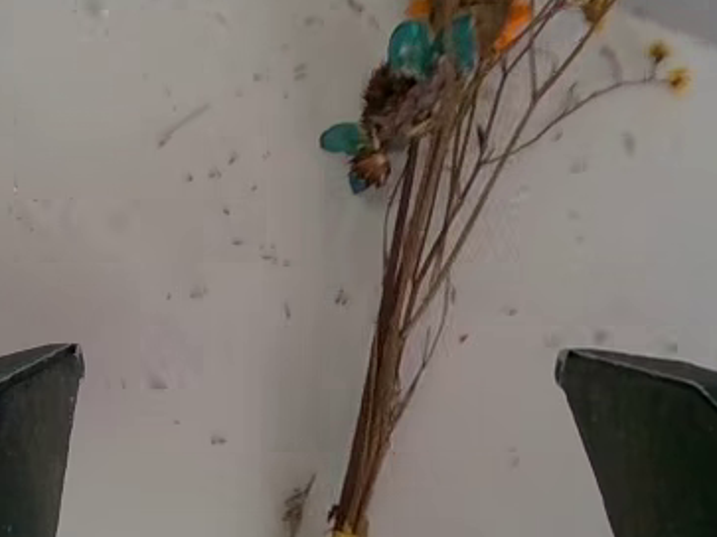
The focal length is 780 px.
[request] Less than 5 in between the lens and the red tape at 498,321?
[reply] Red tape not found.
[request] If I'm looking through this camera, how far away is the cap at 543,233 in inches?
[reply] Not in view.
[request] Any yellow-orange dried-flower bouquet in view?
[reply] Yes.
